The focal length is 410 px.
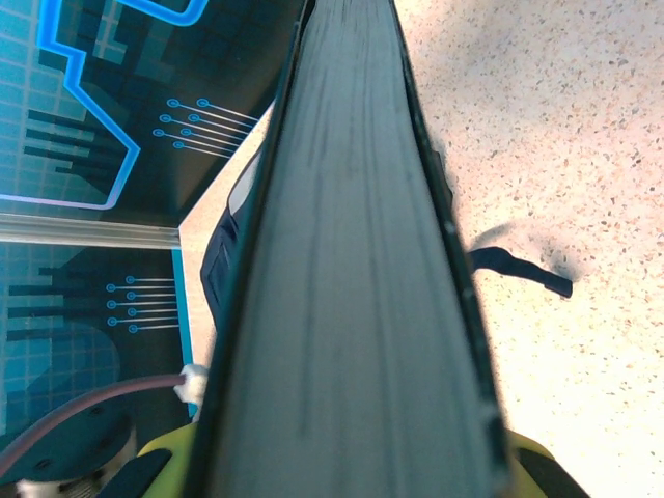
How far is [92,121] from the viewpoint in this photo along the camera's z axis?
61.1cm

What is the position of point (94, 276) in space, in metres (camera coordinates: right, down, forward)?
(-0.504, 0.049, 0.851)

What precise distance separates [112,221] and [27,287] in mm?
203

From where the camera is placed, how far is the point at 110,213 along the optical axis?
84.8 cm

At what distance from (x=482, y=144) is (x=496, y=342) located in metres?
0.167

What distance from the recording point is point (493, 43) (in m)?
0.344

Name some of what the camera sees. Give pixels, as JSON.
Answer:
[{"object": "book", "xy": [353, 311]}]

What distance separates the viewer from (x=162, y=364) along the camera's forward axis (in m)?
0.861

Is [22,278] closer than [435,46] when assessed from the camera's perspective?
No

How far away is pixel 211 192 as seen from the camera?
791mm

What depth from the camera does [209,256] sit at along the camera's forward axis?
2.018 ft

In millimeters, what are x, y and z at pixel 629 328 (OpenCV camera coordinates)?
(191, 49, 260)

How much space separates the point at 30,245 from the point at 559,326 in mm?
922

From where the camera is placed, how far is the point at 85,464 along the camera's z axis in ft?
0.668

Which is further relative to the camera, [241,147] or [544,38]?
[241,147]

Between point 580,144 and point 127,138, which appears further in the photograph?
point 127,138

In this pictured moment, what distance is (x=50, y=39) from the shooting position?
483 millimetres

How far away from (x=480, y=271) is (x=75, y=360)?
777mm
